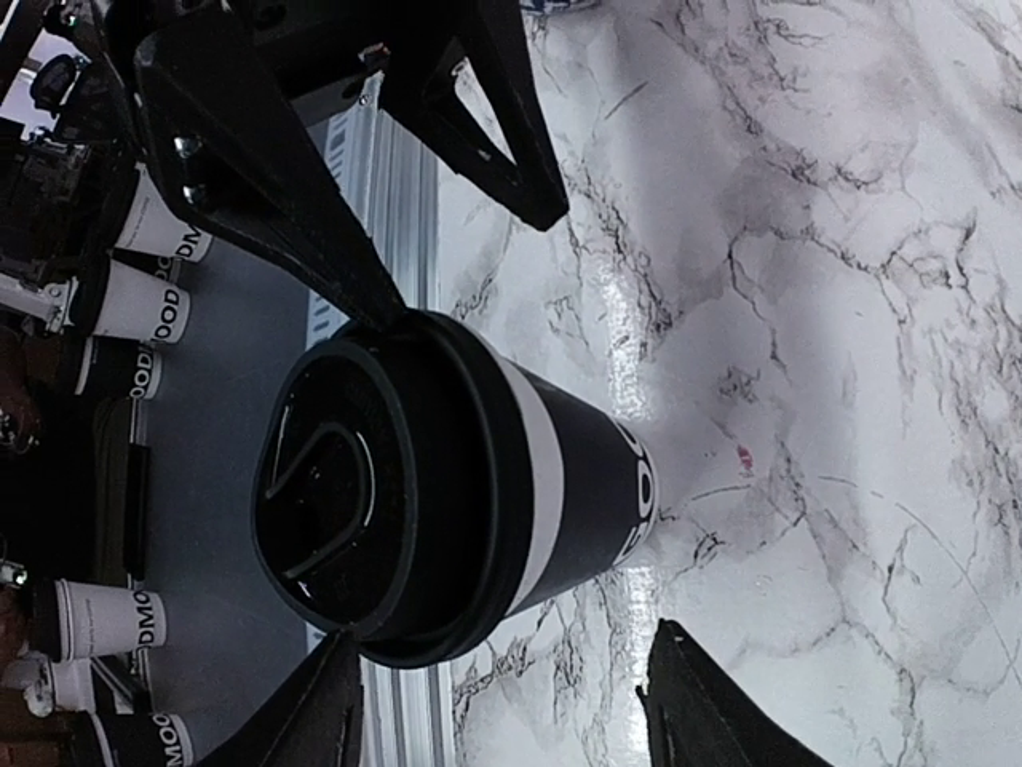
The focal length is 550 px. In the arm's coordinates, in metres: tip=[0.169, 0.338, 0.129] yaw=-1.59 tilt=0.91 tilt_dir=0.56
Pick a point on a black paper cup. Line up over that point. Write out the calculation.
Black paper cup: pixel (441, 491)
Where the gripper would land: (687, 587)
Error right in the picture: about -0.010 m
Error up in the picture: about 0.032 m
Picture right, in the arm's axes = (cos(yaw), sin(yaw)) = (cos(-1.59), sin(-1.59)) = (-0.019, -1.000)
Picture up, in the arm's axes = (-sin(yaw), cos(yaw)) = (1.000, -0.019)
Move = error right * picture right + error up * picture up = -0.010 * (-0.019, -1.000) + 0.032 * (1.000, -0.019) = (0.032, 0.009) m
Goal = tip + move = (0.169, 0.338) + (0.032, 0.009) = (0.201, 0.347) m
Length of the move = sqrt(0.032^2 + 0.009^2) = 0.033 m
Lined up already (within 0.02 m)? 0.033 >= 0.02, so no
